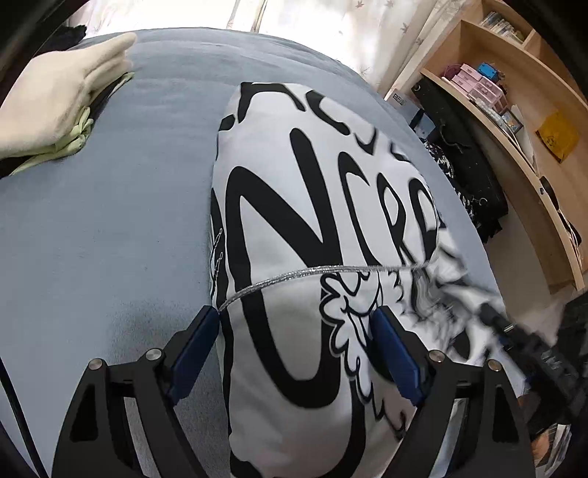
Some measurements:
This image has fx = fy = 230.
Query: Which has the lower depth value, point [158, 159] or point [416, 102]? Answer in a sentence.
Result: Between point [158, 159] and point [416, 102], the one more in the foreground is point [158, 159].
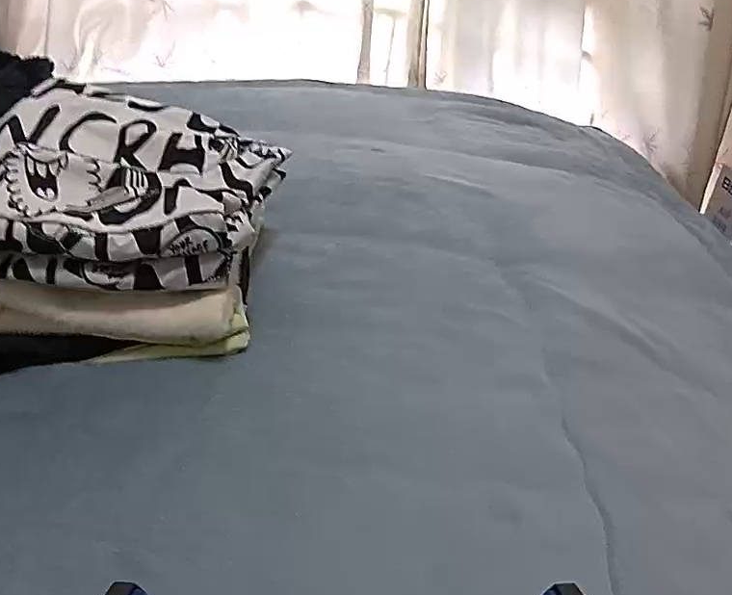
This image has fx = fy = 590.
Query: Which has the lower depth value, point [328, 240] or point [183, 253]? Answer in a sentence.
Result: Between point [328, 240] and point [183, 253], the one more in the foreground is point [183, 253].
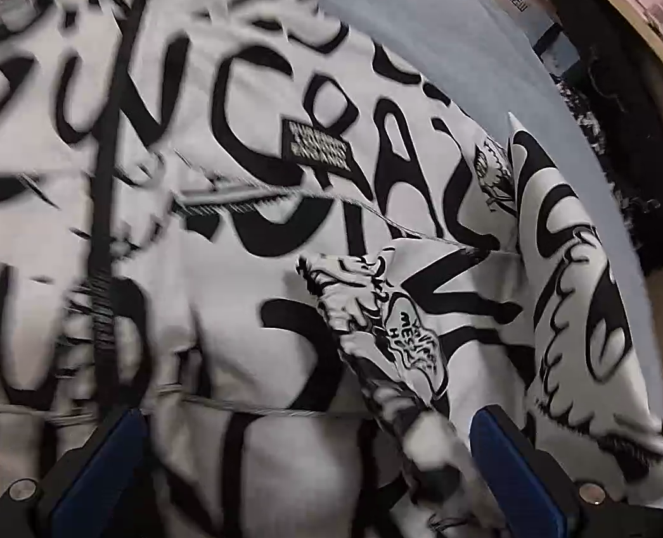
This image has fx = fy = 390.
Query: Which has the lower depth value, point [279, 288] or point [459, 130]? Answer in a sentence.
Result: Between point [279, 288] and point [459, 130], the one more in the foreground is point [279, 288].
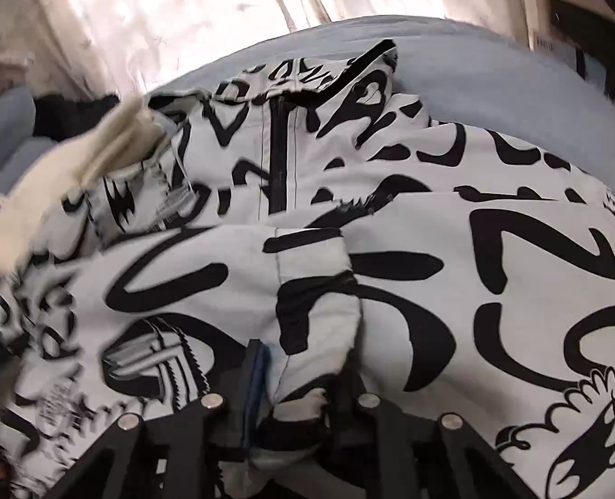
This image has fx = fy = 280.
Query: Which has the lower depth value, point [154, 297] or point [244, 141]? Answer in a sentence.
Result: Between point [154, 297] and point [244, 141], the one more in the foreground is point [154, 297].
